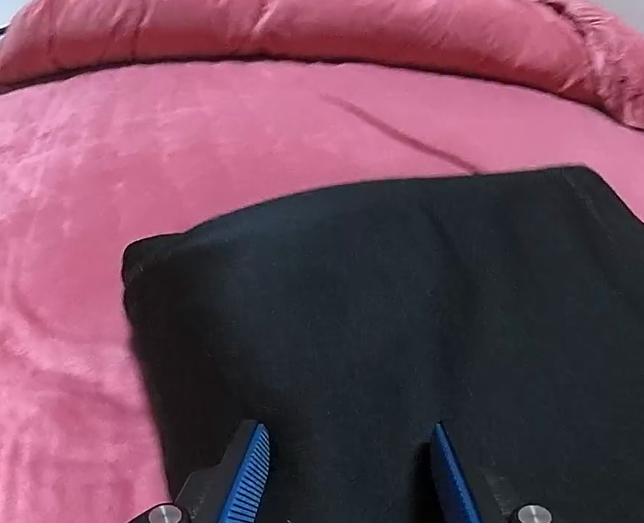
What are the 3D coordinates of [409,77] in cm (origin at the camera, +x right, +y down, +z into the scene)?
(13.5, -29.7, 66.8)

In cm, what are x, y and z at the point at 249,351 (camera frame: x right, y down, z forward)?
(-2.3, 2.8, 14.1)

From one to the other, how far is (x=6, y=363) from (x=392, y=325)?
209 mm

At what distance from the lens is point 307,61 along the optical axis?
26.55 inches

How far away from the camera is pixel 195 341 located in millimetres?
153

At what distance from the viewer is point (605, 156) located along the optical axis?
0.561 meters

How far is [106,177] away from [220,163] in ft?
0.326

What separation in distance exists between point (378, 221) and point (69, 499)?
0.604 ft

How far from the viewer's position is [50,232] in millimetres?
285

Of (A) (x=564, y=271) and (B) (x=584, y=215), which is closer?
(A) (x=564, y=271)

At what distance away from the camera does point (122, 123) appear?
0.432 meters

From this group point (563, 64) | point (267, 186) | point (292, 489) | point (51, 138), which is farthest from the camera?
point (563, 64)

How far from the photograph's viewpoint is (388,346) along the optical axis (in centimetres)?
14.3

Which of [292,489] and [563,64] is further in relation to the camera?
[563,64]

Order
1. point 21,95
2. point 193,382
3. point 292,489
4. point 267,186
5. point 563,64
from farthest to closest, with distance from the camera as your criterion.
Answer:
point 563,64
point 21,95
point 267,186
point 193,382
point 292,489

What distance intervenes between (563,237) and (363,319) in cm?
11.5

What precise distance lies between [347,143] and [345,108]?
100 mm

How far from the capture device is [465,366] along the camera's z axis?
0.141 meters

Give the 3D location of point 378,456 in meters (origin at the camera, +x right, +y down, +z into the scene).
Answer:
(0.015, 0.053, 0.114)

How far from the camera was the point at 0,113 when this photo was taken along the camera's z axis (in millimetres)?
486

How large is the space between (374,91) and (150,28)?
34.5 centimetres

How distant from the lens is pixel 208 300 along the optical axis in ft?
0.525

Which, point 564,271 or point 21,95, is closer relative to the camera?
point 564,271
